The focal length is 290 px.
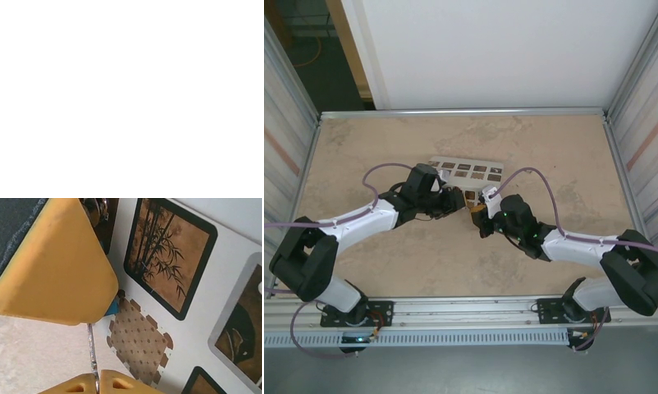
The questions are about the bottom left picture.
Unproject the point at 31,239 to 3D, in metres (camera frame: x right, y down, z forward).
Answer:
(-0.023, -0.013, 0.062)

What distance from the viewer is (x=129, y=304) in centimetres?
10.1

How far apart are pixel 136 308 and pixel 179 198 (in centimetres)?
4.0

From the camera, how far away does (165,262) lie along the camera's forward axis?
0.079 metres

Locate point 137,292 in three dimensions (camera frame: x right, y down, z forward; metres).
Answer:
(0.002, -0.001, 0.094)

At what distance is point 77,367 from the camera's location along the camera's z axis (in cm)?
21.1

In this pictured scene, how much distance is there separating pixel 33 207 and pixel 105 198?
0.120 feet

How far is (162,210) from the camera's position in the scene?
7.5cm

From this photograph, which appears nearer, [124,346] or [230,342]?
[230,342]

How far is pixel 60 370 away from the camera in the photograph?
0.211 meters

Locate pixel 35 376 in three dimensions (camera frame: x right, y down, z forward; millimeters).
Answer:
(-71, 60, 211)

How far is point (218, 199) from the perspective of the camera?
0.198 ft

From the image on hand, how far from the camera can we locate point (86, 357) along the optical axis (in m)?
0.214

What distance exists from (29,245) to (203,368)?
0.175 ft

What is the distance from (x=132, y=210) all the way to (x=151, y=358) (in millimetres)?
49

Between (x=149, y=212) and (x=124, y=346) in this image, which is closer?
(x=149, y=212)

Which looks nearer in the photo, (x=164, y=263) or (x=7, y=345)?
(x=164, y=263)

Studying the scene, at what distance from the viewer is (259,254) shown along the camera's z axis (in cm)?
5.6

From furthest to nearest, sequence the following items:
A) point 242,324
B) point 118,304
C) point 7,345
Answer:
point 7,345 > point 118,304 > point 242,324

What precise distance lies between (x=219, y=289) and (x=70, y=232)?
0.121 ft

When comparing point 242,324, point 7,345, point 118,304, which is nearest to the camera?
point 242,324

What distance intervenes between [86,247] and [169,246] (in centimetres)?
2.2

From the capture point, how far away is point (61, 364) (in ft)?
0.700
